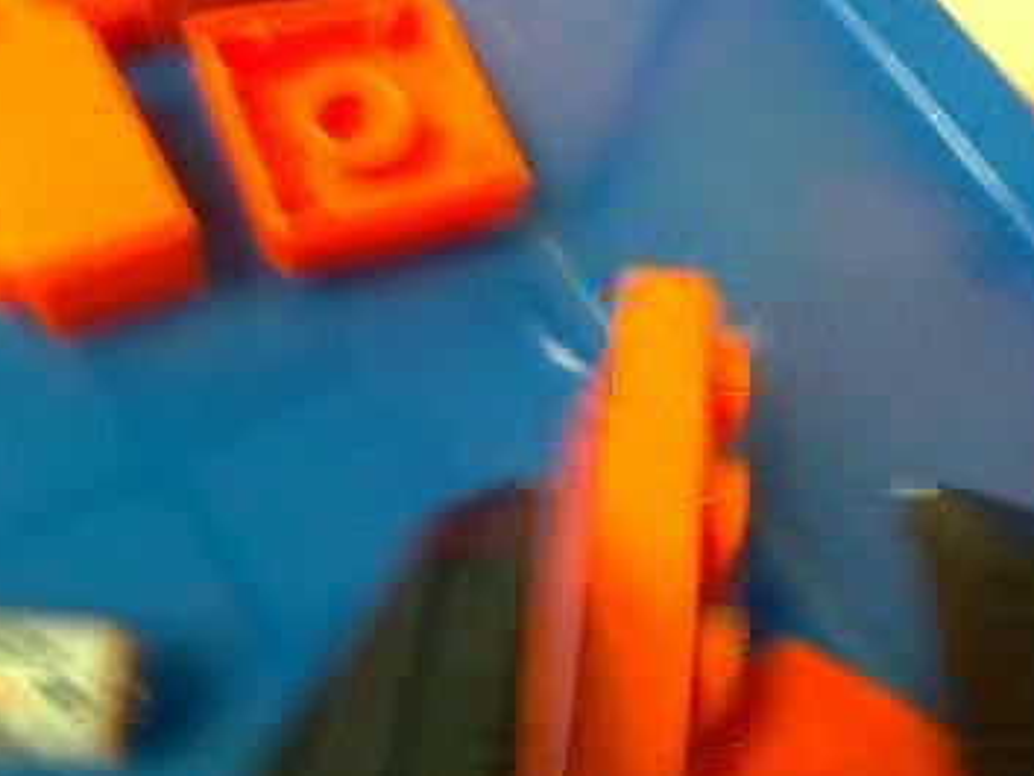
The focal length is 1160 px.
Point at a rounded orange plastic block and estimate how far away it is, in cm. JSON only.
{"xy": [370, 147], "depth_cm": 13.9}
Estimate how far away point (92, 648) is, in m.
0.112
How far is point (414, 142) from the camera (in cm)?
14.2
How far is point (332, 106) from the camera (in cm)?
14.3
